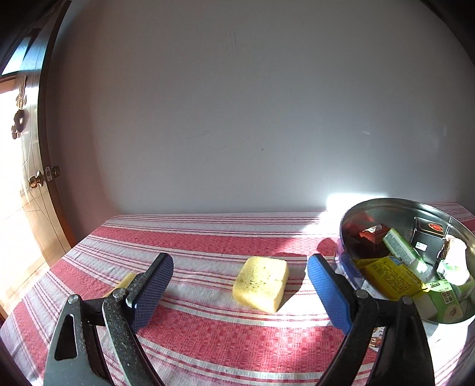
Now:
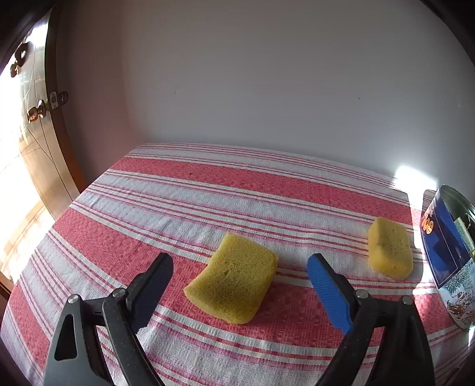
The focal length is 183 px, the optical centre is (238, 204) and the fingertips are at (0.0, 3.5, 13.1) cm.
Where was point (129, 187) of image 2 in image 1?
[99, 247]
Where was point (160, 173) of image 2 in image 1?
[118, 238]
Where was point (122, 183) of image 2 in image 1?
[95, 245]
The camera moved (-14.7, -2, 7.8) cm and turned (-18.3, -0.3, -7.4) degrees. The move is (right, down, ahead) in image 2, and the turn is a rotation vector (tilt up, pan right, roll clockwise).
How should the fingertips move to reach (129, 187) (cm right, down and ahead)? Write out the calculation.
Same point in image 1: (99, 247)
Lens distortion: too large to triangulate
Depth ≈ 24.8 cm
Right of the camera ≈ -16.9 cm
Down from the camera ≈ -2.7 cm
Offset = (right, down, depth) - fingertips = (-16.9, -2.7, 24.8) - (0.0, 3.5, 13.1) = (-16.9, -6.2, 11.7) cm
Between the fingers? no
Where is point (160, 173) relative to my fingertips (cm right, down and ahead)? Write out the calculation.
Same point in image 1: (118, 238)
Lens distortion: too large to triangulate
Depth ≈ 27.6 cm
Right of the camera ≈ -12.8 cm
Down from the camera ≈ -5.1 cm
Offset = (right, down, depth) - fingertips = (-12.8, -5.1, 27.6) - (0.0, 3.5, 13.1) = (-12.8, -8.6, 14.5) cm
Between the fingers? no
